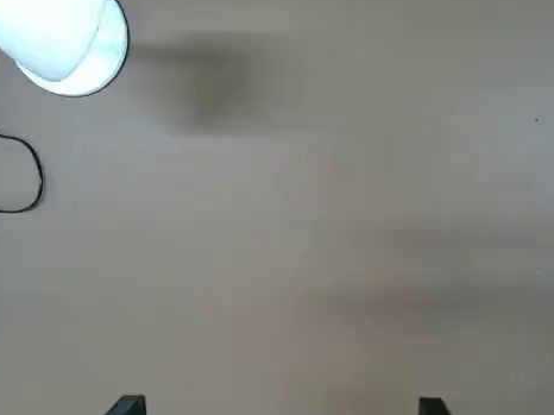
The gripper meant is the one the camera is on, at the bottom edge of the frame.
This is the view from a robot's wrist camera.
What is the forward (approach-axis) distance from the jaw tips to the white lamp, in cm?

14.7

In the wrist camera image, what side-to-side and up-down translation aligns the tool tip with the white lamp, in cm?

left: 15.3, then up: 18.1

